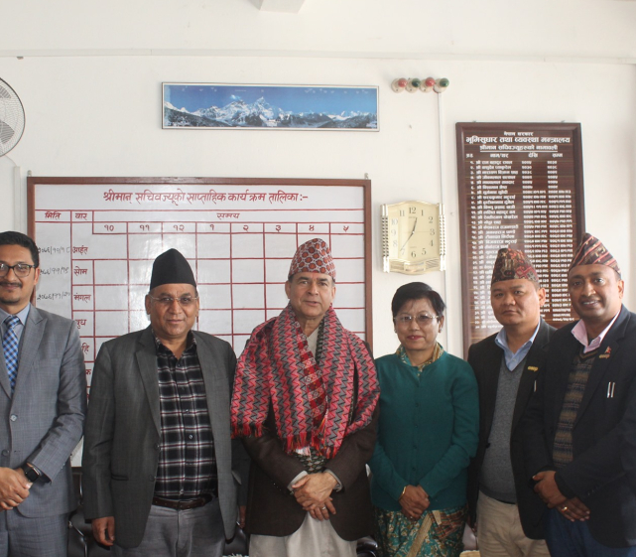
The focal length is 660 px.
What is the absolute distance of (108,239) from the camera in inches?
141

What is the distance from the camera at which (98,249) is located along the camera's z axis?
11.7 feet

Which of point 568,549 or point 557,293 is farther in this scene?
point 557,293

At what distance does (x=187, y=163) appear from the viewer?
143 inches

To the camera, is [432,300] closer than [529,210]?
Yes

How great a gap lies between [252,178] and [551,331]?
1.79 m

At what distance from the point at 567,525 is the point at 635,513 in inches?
9.1

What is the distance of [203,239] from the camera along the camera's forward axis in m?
3.63

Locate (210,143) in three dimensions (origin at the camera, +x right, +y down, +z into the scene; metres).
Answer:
(-0.59, -0.74, 3.65)

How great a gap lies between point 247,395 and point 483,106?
2307 mm

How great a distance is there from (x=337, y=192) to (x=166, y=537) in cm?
206

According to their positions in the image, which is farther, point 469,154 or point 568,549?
point 469,154

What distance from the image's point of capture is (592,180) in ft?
12.8

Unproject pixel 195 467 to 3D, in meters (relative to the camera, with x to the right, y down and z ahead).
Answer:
(-0.44, 0.68, 2.39)

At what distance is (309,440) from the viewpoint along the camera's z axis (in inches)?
94.2

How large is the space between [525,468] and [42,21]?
327cm

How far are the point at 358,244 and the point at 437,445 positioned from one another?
4.95 feet

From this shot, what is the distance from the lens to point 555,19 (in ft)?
12.8

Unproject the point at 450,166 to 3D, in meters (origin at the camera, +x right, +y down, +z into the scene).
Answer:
(0.76, -0.64, 3.79)

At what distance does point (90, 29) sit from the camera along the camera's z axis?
3.62 metres

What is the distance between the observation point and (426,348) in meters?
2.56
